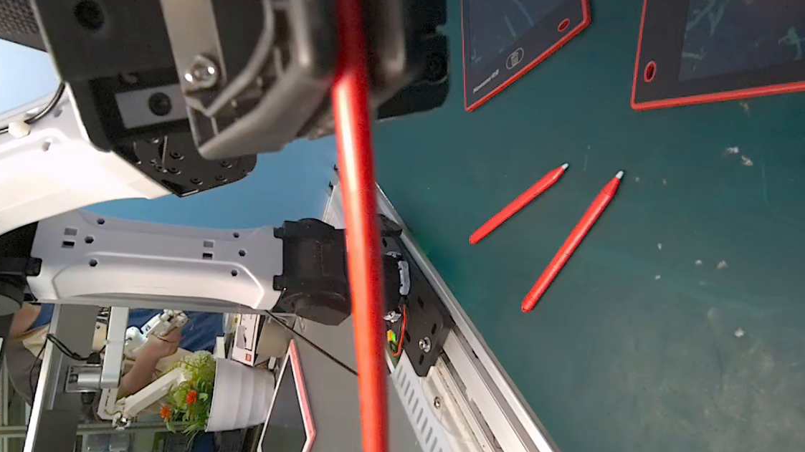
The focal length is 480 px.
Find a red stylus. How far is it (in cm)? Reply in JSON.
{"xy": [610, 190], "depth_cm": 30.0}
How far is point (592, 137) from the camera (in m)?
0.319
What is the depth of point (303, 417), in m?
0.728
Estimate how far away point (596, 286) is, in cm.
30.3
